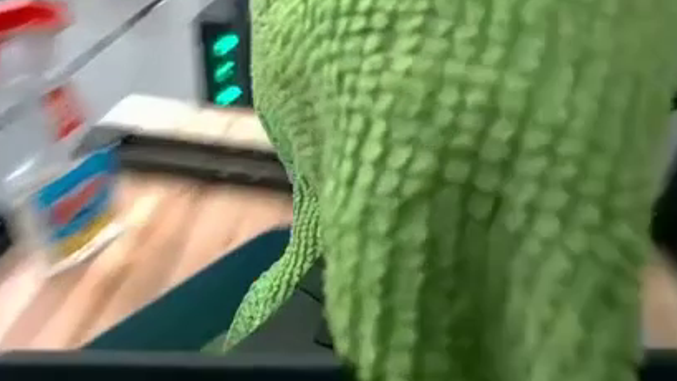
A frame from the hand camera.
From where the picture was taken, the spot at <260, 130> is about 78.9 centimetres away.
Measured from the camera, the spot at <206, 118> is 80.6 centimetres away.
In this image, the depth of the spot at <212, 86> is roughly 222.5 centimetres.
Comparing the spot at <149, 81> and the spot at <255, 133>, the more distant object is the spot at <149, 81>.
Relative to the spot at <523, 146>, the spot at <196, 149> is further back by 67.5 centimetres.
